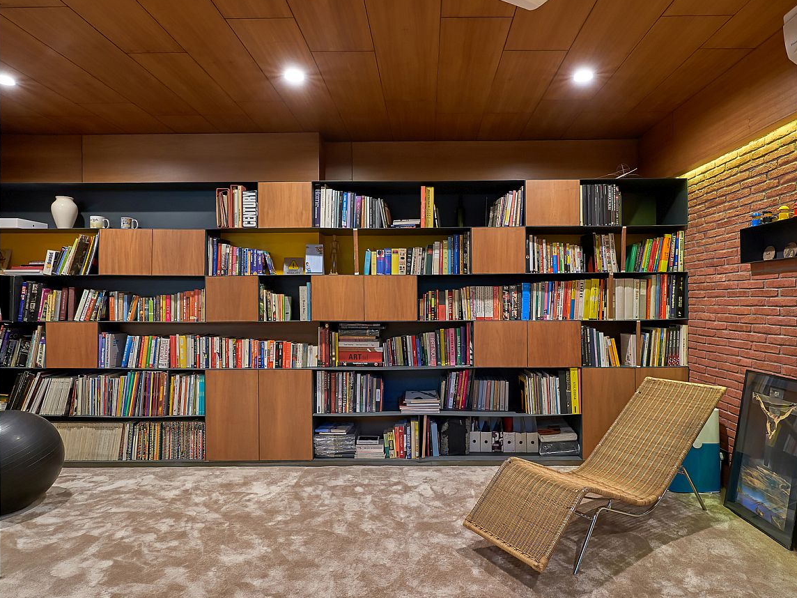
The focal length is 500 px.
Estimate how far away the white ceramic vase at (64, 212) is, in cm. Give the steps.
Edges: (64, 196), (64, 228)
Physical size: about 26.7 cm
Size in the image = 228 - 196 = 32 px
Depth = focal length * physical size / size in the image = 500 * 26.7 / 32 = 417.2 cm
